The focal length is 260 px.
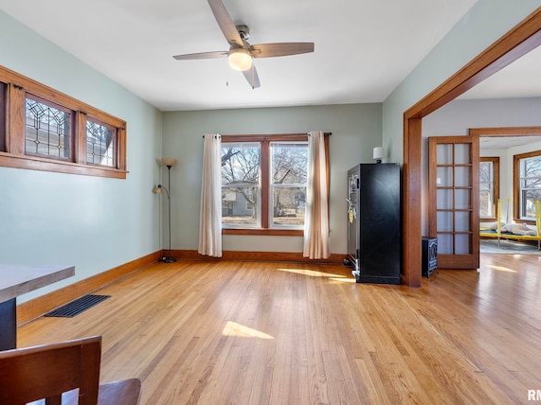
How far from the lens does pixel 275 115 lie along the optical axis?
4430mm

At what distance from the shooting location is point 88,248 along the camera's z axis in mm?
2989

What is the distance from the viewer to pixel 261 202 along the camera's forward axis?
4519 mm

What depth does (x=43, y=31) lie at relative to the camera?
240cm

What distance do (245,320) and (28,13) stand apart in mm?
3256

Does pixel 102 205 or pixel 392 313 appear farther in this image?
pixel 102 205

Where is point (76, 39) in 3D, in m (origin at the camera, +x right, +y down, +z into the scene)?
(-1.91, -1.60, 2.51)

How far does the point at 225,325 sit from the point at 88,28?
299 cm

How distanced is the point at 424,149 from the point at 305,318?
11.2ft

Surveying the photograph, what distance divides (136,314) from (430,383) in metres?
2.43

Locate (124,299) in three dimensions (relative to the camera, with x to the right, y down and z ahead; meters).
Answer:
(-1.60, 1.07, 2.81)

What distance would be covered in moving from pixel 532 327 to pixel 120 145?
5008 millimetres

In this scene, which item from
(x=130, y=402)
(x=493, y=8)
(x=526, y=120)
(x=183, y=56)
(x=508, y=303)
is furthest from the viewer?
(x=526, y=120)

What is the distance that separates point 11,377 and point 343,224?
4270mm

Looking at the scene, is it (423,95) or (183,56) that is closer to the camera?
(183,56)

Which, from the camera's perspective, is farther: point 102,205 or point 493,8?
point 102,205

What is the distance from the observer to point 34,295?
2.35 metres

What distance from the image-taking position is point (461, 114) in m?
4.11

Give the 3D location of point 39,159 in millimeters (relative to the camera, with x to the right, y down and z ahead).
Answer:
(-2189, -408, 2416)

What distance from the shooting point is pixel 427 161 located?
4.12m

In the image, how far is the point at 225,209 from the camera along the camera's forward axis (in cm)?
465

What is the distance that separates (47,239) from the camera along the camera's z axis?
2.51 m

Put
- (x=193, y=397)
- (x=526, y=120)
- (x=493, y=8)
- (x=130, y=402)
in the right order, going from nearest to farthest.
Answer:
(x=130, y=402)
(x=193, y=397)
(x=493, y=8)
(x=526, y=120)
